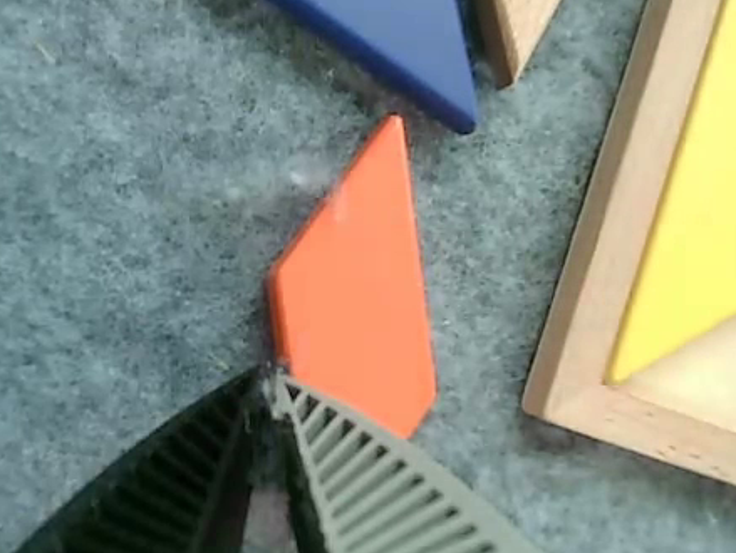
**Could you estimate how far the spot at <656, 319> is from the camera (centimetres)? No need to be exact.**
14

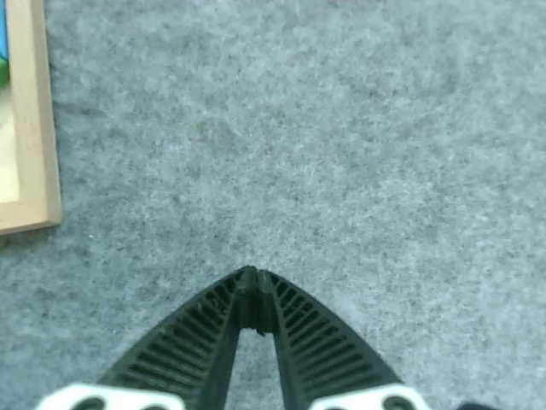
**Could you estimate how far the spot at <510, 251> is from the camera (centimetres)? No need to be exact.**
14

